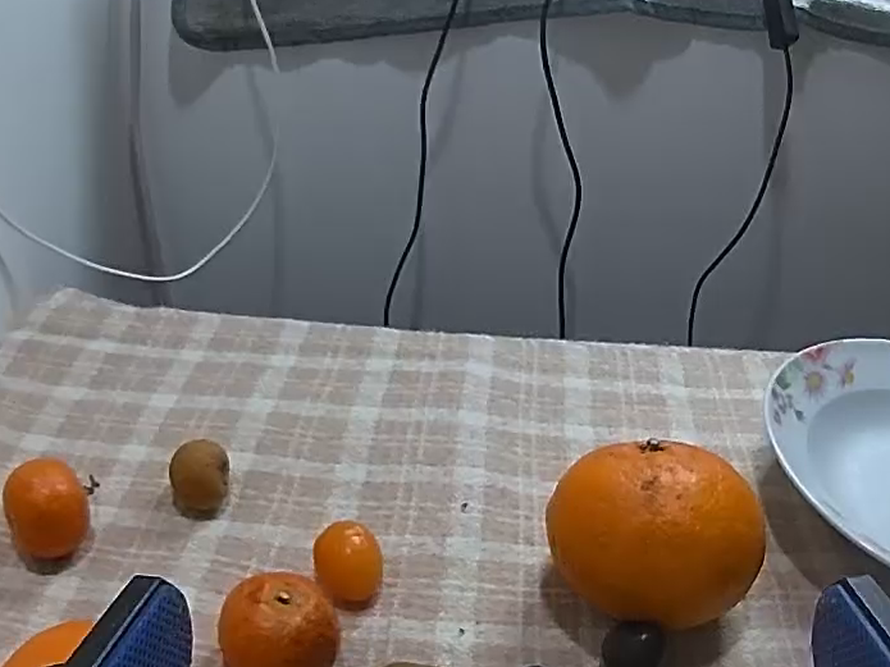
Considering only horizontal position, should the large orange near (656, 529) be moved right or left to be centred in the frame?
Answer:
Left.
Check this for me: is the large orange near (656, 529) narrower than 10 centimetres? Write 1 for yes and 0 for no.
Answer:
1
